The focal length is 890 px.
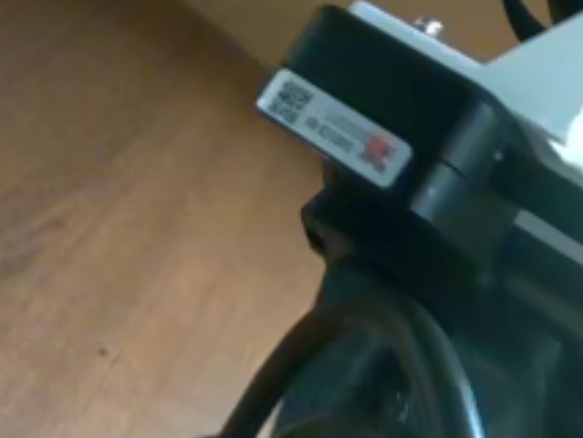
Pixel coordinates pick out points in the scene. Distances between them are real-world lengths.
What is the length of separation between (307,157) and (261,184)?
0.093 meters

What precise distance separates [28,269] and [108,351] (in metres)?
0.068

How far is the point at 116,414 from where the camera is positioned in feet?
1.764

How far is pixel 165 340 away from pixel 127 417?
0.068 m

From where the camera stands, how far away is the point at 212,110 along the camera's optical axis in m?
0.818

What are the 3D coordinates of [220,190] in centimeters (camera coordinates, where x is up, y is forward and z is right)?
(2.3, 74.3, -5.2)

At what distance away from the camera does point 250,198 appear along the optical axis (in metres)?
0.760

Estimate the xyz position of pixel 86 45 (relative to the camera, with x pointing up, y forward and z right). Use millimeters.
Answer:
(140, 774, -158)

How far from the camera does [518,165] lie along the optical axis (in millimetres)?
148

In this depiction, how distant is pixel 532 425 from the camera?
17.6 centimetres

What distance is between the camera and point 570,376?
17.4 cm

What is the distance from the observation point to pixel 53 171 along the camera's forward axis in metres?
0.647

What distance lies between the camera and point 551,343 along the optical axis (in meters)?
0.173

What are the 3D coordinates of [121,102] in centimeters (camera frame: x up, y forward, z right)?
(9.1, 74.8, -12.7)

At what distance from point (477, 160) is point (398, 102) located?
0.016 metres

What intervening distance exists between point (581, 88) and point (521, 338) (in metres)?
0.053

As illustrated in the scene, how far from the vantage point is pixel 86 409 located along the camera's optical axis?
20.89 inches
